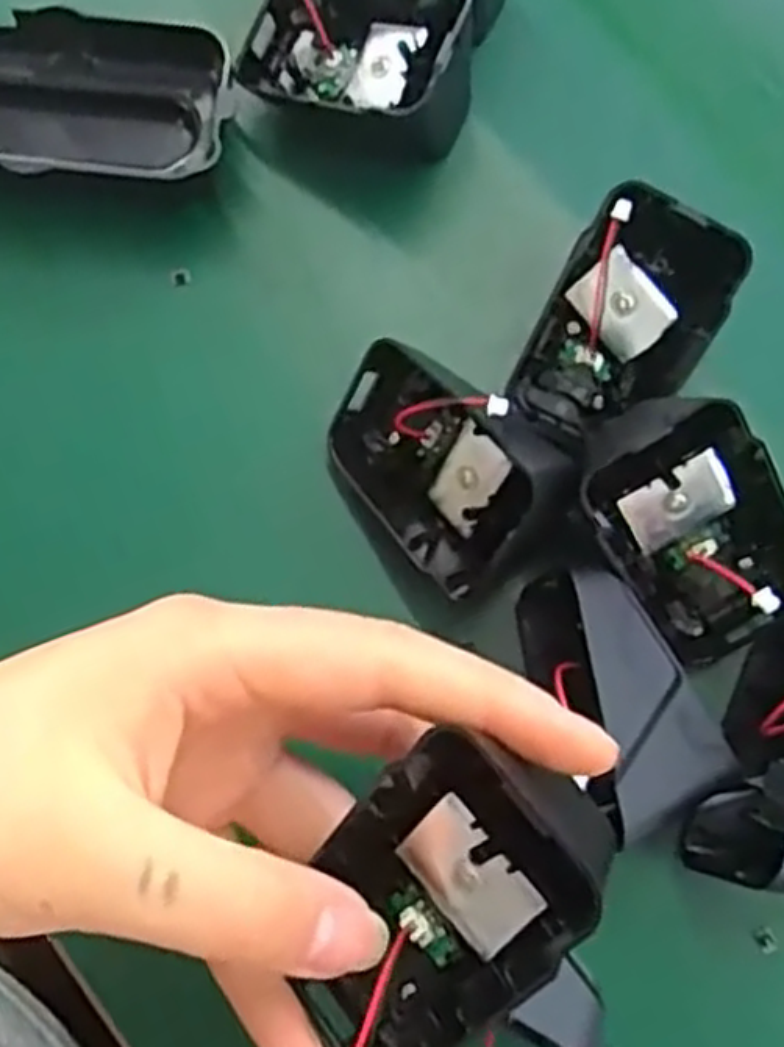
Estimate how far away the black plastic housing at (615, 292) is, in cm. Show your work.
Endpoints: (675, 197), (559, 431)
Actual span ≈ 7.2 cm
Span in pixels = √((675 - 559)² + (431 - 197)²) = 261 px
Focal length ≈ 1050 px
Depth = focal length × actual span / span in pixels = 1050 × 7.2 / 261 = 29.0 cm
